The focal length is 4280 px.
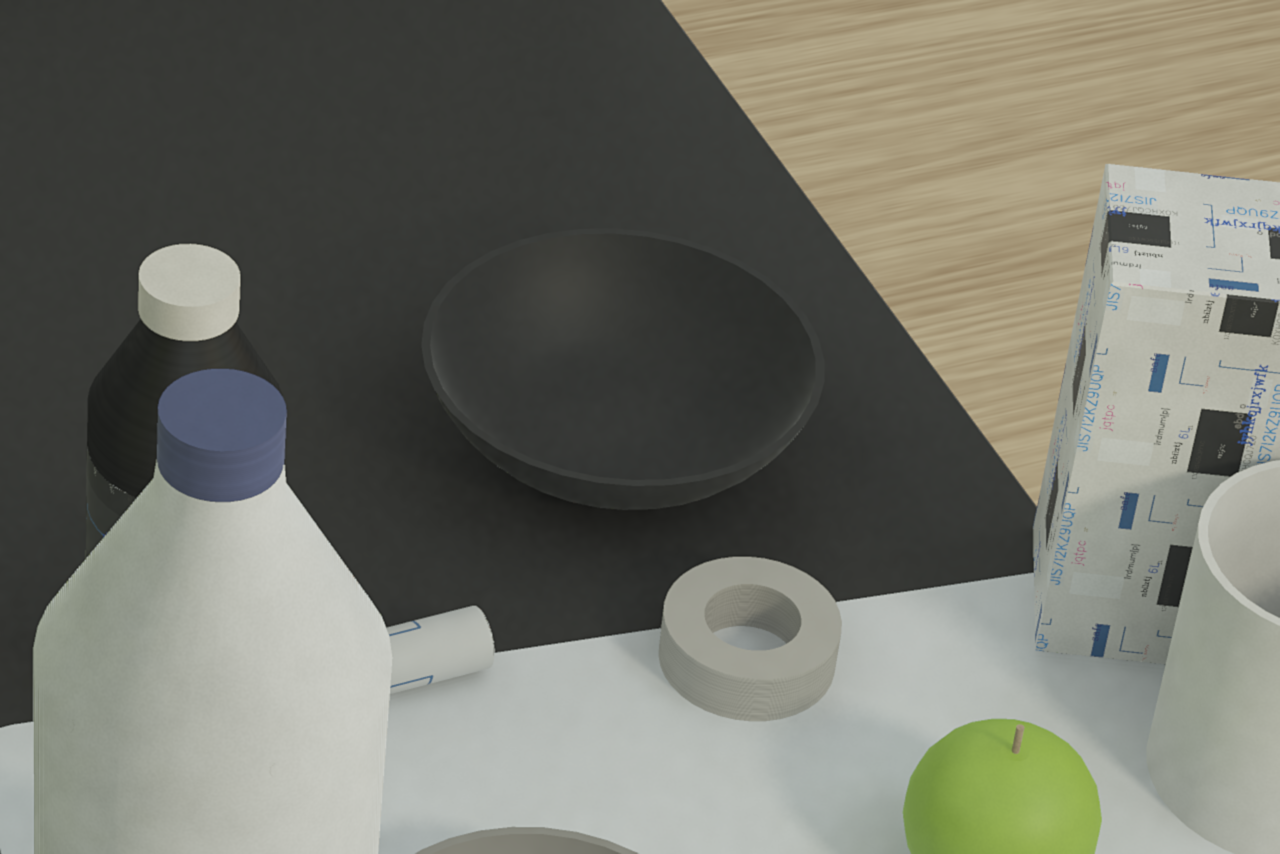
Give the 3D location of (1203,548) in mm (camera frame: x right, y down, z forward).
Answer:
(174, 38, 1326)

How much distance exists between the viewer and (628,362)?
1517 millimetres

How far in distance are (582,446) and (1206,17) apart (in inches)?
58.00

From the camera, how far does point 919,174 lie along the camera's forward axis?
270.6 cm

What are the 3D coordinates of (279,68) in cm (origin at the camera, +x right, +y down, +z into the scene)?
(-13.8, -13.7, 164.1)

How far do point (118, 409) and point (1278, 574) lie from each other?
15.05 inches

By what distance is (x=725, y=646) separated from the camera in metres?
1.387

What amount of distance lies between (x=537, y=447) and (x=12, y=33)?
0.307 metres

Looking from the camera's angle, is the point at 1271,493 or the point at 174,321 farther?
the point at 1271,493

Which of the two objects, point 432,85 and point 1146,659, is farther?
point 432,85

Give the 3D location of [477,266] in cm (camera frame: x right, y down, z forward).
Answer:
(-5.7, -5.6, 149.5)

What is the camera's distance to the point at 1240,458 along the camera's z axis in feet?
4.487

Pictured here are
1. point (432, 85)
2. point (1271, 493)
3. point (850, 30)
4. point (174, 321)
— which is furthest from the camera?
point (850, 30)

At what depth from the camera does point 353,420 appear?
148.6 cm

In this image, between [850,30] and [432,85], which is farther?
[850,30]

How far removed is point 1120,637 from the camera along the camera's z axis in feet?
4.660

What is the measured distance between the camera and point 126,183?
5.174 feet

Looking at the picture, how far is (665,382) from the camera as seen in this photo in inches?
59.47

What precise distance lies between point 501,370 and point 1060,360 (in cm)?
111.8

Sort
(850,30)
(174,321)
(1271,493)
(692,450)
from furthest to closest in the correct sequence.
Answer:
1. (850,30)
2. (692,450)
3. (1271,493)
4. (174,321)

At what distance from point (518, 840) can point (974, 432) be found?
28.9 cm

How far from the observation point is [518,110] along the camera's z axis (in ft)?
5.360

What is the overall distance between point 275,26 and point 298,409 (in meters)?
0.230
